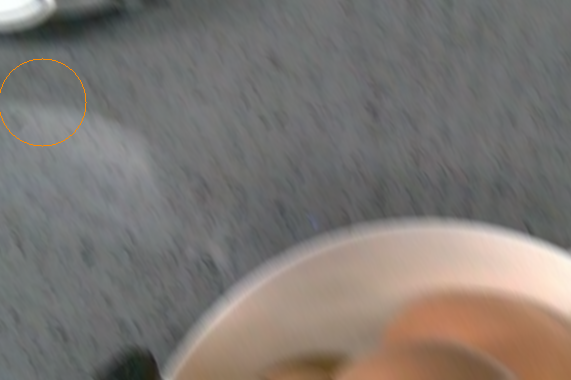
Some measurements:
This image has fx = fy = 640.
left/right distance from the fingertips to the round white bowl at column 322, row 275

0.6 inches to the left

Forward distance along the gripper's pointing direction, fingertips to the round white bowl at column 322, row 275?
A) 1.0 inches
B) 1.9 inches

B

